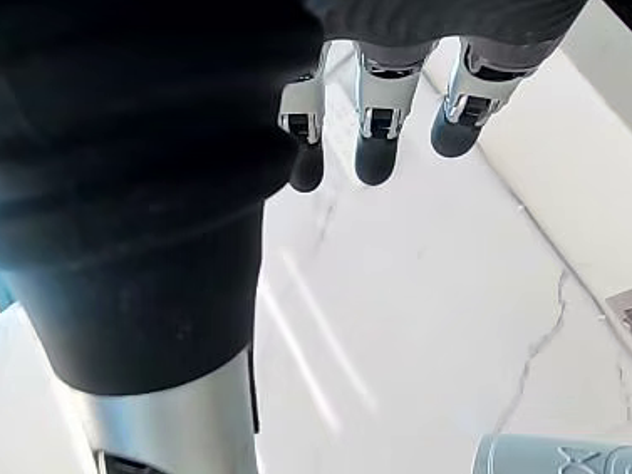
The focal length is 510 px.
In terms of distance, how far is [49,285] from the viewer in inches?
2.20

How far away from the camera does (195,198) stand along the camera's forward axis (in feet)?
0.187

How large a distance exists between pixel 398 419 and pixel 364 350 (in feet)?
0.318

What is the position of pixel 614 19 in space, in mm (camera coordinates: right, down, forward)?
(196, -144, 381)

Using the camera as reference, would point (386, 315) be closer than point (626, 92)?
No

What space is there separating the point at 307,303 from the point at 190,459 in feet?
2.166

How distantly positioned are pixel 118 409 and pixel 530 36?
0.100 m

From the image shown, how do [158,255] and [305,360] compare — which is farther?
[305,360]

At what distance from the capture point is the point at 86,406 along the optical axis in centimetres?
6.5

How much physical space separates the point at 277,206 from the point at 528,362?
388 millimetres

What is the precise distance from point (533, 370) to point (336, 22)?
640mm

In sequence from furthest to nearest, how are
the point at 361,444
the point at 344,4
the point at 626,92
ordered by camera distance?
the point at 361,444, the point at 626,92, the point at 344,4

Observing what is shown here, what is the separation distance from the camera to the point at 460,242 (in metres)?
0.705

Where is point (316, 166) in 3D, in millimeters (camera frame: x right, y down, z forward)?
(-1, -26, 190)

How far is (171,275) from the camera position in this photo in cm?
5.9

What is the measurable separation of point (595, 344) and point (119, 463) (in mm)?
666

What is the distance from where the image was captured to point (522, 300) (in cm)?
66.9

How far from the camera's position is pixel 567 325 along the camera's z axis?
2.118 ft

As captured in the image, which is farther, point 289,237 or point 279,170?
point 289,237

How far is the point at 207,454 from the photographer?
7.0cm

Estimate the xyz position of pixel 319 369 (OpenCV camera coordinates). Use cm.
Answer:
(0.4, 18.5, 70.1)

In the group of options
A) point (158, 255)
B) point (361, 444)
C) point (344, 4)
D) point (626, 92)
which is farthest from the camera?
point (361, 444)

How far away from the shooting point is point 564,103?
16.11 inches
